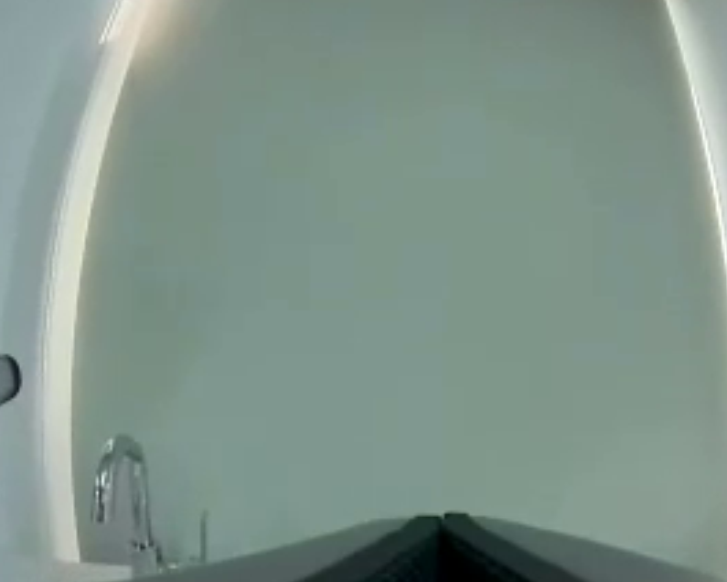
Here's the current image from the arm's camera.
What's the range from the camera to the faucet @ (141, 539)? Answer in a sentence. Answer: The camera sees the faucet @ (141, 539) at a depth of 0.465 meters.
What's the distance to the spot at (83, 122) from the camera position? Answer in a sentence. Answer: The distance between the camera and the spot at (83, 122) comes out to 0.753 meters.
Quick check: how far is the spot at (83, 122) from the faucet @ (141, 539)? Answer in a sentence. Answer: The estimated distance from the faucet @ (141, 539) to the spot at (83, 122) is 0.749 meters.
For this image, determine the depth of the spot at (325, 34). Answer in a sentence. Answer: Measured from the camera, the spot at (325, 34) is 0.897 meters away.
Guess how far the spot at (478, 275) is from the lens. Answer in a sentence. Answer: The image puts the spot at (478, 275) at a depth of 0.807 meters.
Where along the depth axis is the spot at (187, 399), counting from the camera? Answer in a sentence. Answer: The image puts the spot at (187, 399) at a depth of 0.732 meters.
